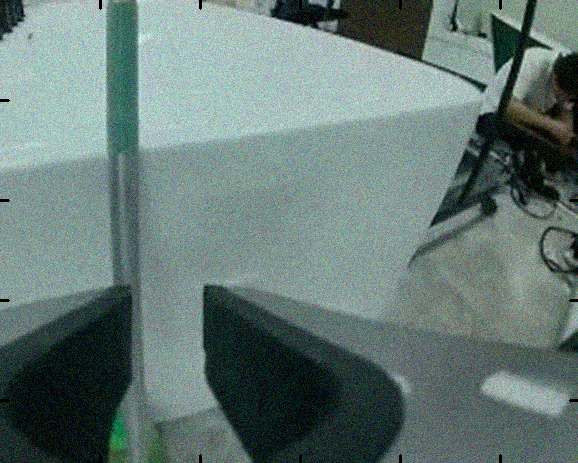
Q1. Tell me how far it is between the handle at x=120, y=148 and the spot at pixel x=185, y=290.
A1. 17.5 cm

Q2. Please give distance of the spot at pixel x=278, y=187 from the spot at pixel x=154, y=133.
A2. 11.6 cm

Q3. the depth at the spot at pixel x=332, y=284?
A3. 47.2 cm

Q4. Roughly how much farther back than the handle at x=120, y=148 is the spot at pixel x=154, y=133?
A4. 4.8 cm

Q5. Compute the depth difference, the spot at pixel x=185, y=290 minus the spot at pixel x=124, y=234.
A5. 12.2 cm

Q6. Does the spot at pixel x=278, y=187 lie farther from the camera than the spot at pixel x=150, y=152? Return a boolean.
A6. true

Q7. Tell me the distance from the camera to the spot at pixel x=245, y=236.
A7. 29.9 cm

